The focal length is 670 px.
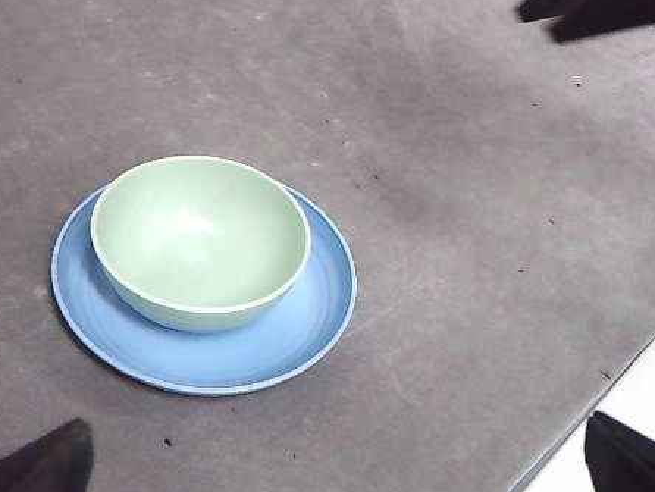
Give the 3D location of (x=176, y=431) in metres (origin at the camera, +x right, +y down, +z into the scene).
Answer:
(-0.089, 0.110, 0.393)

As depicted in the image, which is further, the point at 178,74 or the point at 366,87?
the point at 366,87

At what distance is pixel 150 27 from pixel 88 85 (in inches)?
4.63

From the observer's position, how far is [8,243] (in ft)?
1.513

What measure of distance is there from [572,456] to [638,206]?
0.308 m

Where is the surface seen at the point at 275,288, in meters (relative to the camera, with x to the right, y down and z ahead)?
(-0.035, 0.029, 0.452)

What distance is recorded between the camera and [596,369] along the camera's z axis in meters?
0.496

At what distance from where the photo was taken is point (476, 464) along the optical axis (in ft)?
1.376

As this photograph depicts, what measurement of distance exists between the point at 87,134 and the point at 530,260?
0.381m

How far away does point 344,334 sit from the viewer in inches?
18.48

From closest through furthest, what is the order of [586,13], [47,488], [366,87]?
[47,488] < [586,13] < [366,87]

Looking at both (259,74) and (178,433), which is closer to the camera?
(178,433)

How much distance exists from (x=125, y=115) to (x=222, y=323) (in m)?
0.246

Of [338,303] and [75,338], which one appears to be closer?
[75,338]

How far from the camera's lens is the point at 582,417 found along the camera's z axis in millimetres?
464

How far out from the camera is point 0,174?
502mm

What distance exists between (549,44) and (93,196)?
60.7cm

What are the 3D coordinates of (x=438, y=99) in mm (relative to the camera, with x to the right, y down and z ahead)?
(116, -153, 701)

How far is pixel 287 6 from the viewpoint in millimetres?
761

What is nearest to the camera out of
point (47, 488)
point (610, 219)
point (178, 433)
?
point (47, 488)

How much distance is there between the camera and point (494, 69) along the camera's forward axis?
768mm

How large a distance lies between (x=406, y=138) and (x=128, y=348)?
0.342m

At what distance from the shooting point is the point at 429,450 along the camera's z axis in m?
0.419
